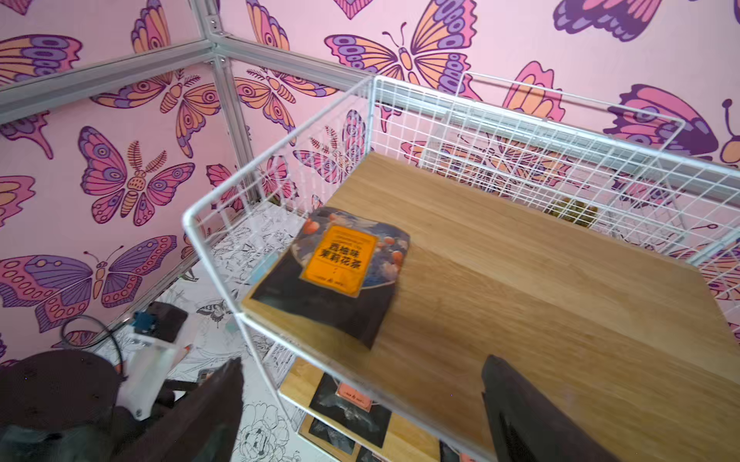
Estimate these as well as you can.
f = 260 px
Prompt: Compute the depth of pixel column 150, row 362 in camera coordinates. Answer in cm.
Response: 24.5 centimeters

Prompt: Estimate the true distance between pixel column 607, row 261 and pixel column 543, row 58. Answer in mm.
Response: 300 millimeters

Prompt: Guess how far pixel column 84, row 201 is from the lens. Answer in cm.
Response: 46.8 centimeters

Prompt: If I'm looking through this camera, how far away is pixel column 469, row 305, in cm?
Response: 16.6 centimeters

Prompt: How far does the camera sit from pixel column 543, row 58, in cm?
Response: 36.3 centimeters

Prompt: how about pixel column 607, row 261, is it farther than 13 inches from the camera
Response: no

